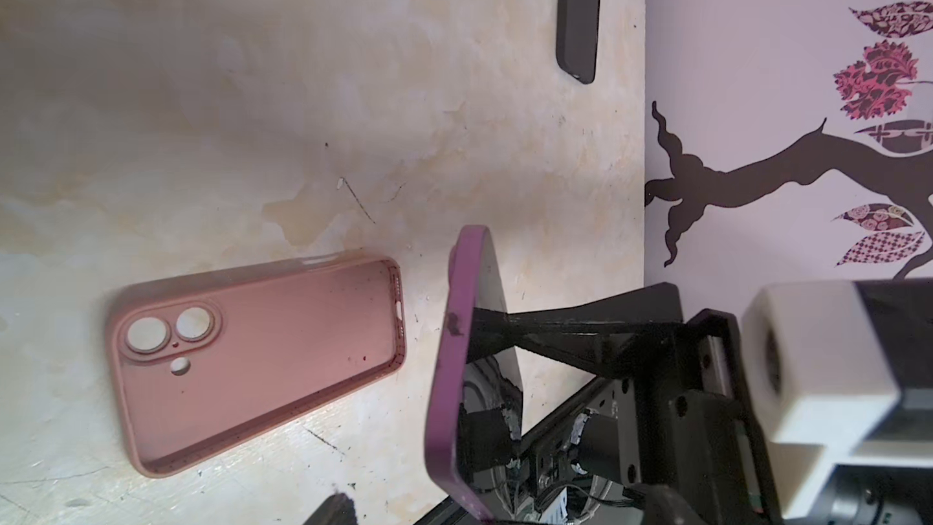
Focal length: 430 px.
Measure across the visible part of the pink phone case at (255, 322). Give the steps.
Actual size ≈ 8.2 cm
Edges: (244, 267), (276, 425)
Size in pixels = √((276 − 244)² + (425 − 267)²) = 161 px
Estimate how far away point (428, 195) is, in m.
0.316
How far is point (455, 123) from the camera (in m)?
0.334
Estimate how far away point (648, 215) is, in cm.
74.8
